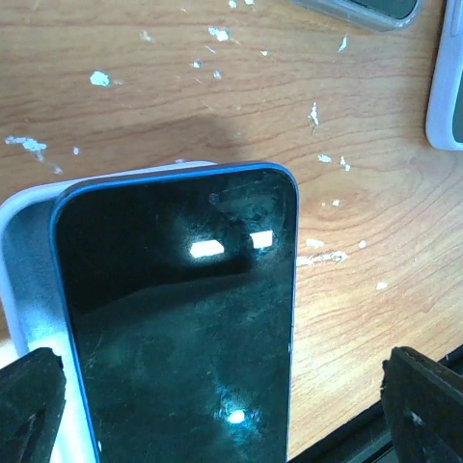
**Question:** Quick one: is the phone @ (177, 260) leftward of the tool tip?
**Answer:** Yes

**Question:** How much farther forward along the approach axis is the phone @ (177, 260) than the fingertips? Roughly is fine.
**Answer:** Around 2cm

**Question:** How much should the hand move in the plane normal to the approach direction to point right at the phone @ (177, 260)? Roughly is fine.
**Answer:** Left: 1cm, up: 2cm

